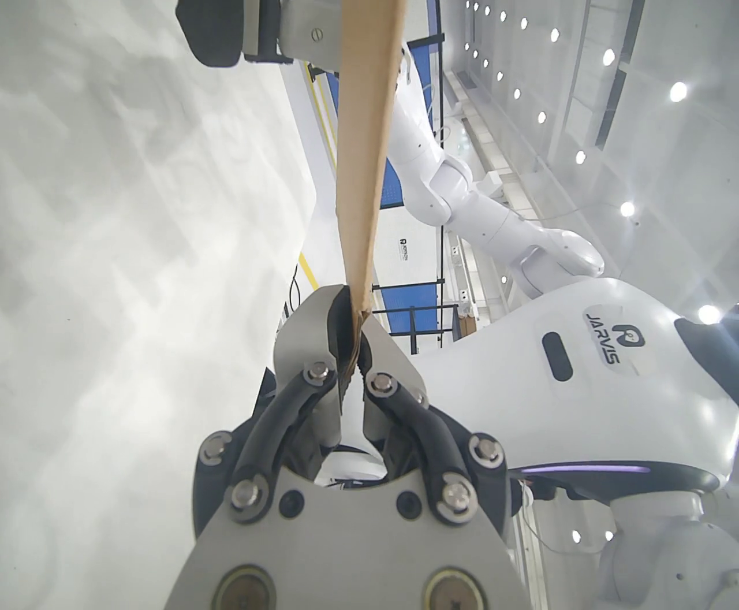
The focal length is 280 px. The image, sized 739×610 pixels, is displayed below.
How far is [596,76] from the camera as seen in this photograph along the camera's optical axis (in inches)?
129.24

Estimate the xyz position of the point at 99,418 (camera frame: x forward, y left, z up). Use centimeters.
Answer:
(18.2, 17.8, -7.6)

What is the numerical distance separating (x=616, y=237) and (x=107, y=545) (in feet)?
17.24

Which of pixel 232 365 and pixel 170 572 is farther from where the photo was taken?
pixel 232 365

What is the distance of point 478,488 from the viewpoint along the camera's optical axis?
0.06 metres

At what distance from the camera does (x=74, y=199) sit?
17.6 cm

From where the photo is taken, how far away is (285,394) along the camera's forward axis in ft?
0.27

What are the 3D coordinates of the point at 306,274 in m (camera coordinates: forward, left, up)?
(2.135, 0.356, 0.278)

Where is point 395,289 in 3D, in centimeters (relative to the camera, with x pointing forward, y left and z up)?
(396.0, -60.9, 29.4)

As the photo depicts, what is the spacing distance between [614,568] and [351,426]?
38.8 cm

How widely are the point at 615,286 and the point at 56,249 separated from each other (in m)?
0.61

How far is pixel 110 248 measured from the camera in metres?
0.20

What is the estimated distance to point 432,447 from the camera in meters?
0.07

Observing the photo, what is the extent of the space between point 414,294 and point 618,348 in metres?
3.67

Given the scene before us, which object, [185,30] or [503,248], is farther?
[503,248]

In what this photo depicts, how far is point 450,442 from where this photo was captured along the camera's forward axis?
71mm

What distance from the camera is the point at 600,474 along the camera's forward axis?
300 mm

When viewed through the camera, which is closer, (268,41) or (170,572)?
(268,41)

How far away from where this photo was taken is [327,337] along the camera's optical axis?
10.5 cm

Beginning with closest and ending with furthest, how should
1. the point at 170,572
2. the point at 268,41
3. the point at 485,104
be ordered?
1. the point at 268,41
2. the point at 170,572
3. the point at 485,104

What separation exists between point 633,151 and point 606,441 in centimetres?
472.1

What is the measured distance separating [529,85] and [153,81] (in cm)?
663.8

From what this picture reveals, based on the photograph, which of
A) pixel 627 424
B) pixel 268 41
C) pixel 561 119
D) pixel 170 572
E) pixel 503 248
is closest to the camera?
pixel 268 41
